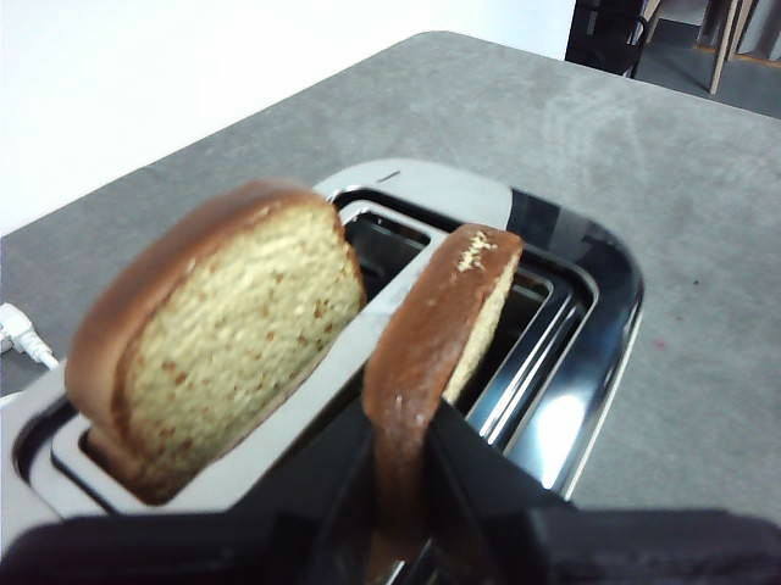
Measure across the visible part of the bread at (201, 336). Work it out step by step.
Actual span ≈ 10.3 cm
Opposite edges: (88, 441), (335, 214)
Apparent span = sqrt((335 - 88)^2 + (441 - 214)^2) = 335 px
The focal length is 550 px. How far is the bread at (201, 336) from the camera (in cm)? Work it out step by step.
Depth = focal length * actual span / apparent span = 550 * 10.3 / 335 = 16.9 cm
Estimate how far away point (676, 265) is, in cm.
49.6
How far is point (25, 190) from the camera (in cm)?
52.1
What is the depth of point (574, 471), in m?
0.162
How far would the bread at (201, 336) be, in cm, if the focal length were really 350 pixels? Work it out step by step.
Depth = focal length * actual span / apparent span = 350 * 10.3 / 335 = 10.8 cm
